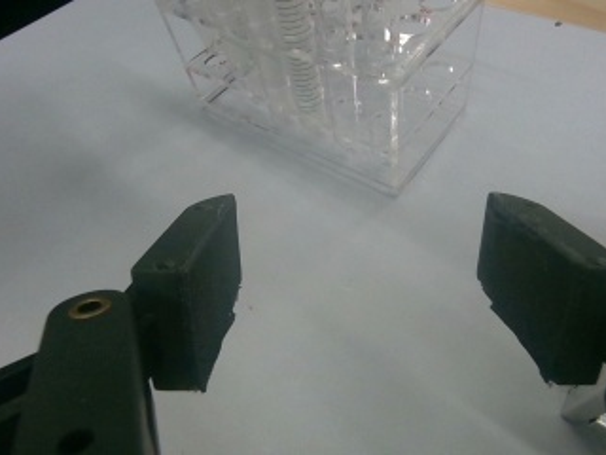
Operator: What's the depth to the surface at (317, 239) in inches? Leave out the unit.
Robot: 8.2
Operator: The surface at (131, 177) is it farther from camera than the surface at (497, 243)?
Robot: yes
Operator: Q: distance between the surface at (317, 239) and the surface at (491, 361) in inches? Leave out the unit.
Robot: 3.8
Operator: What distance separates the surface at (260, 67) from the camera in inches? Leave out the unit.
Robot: 8.8
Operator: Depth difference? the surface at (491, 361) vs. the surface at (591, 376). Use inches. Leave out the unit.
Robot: 3.5
